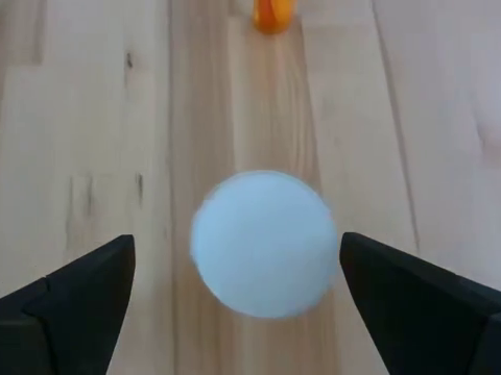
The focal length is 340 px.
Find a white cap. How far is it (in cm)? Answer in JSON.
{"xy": [263, 243], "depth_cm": 10.4}
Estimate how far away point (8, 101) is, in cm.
19.3
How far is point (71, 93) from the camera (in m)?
0.19
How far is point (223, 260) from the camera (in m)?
0.10
